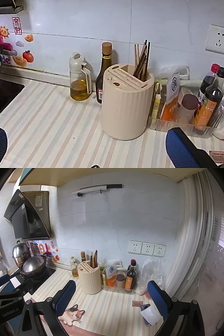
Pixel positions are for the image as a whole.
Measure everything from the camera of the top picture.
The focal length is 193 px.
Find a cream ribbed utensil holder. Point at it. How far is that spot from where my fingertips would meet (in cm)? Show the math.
Where the fingertips would meet: at (84, 121), depth ≈ 13.1 cm
Cream ribbed utensil holder: at (127, 101), depth ≈ 48.8 cm
Ahead = object depth - fingertip depth = 48.8 - 13.1 = 35.7 cm
Right of the fingertips ≈ 11.2 cm
Down from the fingertips ≈ 4.4 cm
Distance = sqrt(ahead^2 + right^2 + down^2) = sqrt(35.7^2 + 11.2^2 + 4.4^2) = 37.7 cm
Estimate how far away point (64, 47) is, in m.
0.737
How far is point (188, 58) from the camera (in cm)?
57.5
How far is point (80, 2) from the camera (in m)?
0.614
